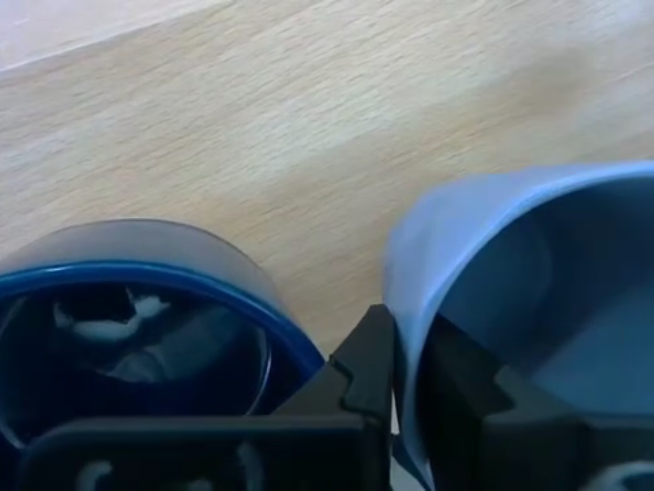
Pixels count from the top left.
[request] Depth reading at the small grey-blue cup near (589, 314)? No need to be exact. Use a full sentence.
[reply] As far as I can tell, the small grey-blue cup near (589, 314) is 5 in from the camera.
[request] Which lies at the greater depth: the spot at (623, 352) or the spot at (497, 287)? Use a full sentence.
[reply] Comparing the spot at (497, 287) and the spot at (623, 352), the more distant object is the spot at (497, 287).
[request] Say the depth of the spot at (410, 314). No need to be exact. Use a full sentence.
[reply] In camera coordinates, the spot at (410, 314) has a depth of 3 in.
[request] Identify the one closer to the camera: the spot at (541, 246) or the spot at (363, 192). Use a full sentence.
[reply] Depth-wise, of the spot at (541, 246) and the spot at (363, 192), the nearer is the spot at (541, 246).
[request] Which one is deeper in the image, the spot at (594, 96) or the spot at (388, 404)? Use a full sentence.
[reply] Out of the spot at (388, 404) and the spot at (594, 96), the one further from the camera is the spot at (594, 96).
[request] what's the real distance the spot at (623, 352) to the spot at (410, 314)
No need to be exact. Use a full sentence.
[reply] The vector from the spot at (623, 352) to the spot at (410, 314) has a length of 3 in.
